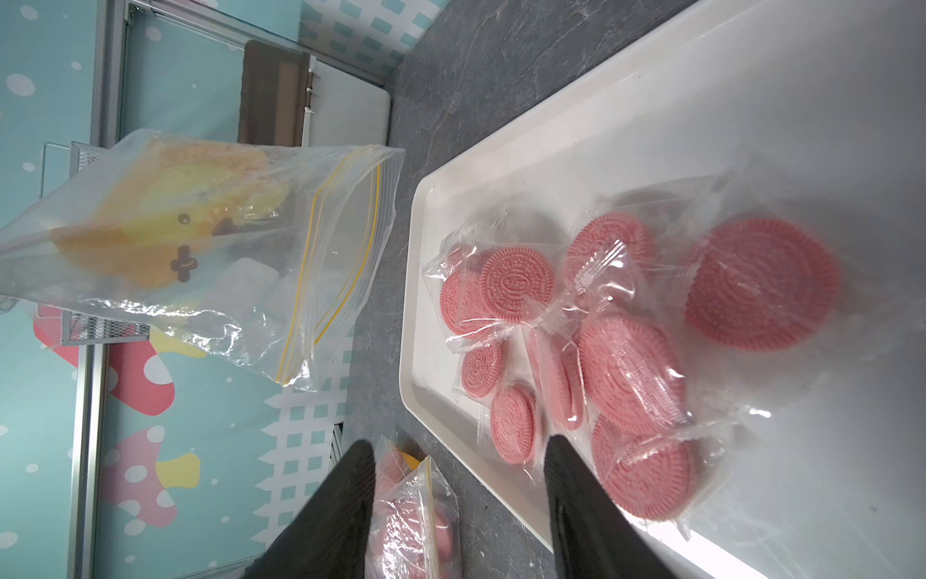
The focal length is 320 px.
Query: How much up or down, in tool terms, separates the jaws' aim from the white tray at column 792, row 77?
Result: You need 9.6 cm up.
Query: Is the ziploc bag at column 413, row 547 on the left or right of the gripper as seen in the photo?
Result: From what I can see, left.
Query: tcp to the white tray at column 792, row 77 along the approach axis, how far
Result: 6.9 cm from the fingertips.
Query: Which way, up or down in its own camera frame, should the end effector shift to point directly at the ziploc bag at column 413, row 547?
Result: Move the hand down.
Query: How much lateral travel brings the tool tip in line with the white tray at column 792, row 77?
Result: About 11.7 cm right.
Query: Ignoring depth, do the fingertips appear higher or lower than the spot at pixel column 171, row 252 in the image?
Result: The fingertips are lower in the image.
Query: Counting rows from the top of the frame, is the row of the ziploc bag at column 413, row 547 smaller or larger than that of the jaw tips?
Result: The row number is larger for the ziploc bag at column 413, row 547.
